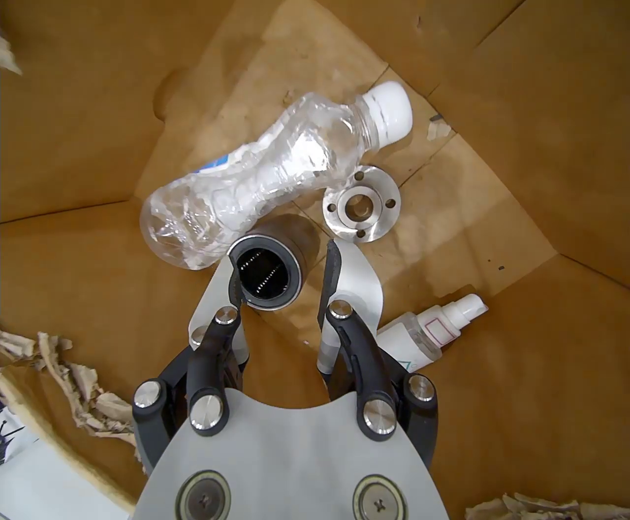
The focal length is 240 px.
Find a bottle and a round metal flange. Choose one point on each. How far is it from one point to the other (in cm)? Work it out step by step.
Bottle: pixel (414, 340), depth ~ 17.8 cm
Round metal flange: pixel (360, 211), depth ~ 19.2 cm
Difference across the image ~ 10.7 cm
Depth difference = 19.2 - 17.8 = 1.4 cm
Distance = sqrt(difference across the image**2 + depth difference**2) = sqrt(10.7**2 + 1.4**2) = 10.8 cm
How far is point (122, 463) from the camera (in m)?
0.113
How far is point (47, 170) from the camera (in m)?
0.140
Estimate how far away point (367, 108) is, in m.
0.141
